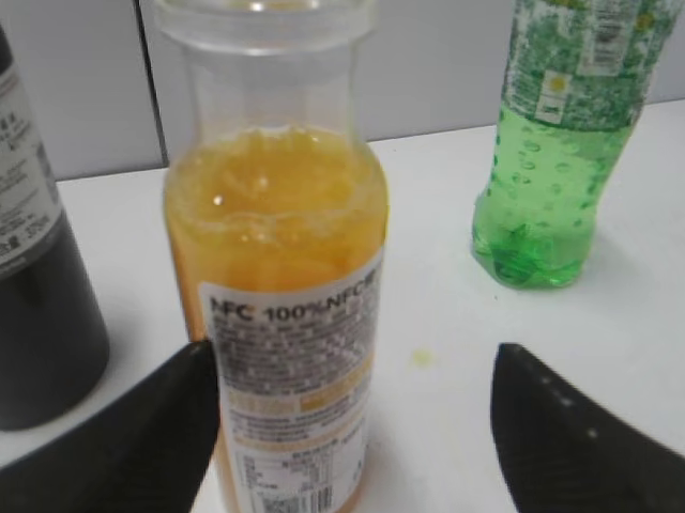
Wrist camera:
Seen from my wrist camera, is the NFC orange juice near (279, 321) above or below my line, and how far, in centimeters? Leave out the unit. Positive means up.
+1.7
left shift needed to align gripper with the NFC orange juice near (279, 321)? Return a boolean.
True
